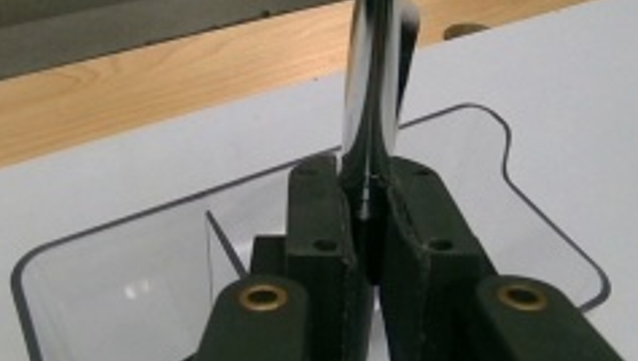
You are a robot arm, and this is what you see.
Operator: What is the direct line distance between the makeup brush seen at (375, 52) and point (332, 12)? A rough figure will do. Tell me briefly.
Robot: Roughly 354 millimeters in a straight line.
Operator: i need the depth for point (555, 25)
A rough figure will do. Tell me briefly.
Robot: Maybe 407 millimeters.
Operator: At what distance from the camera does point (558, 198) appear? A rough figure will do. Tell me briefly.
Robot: Point (558, 198) sits about 290 millimeters away.
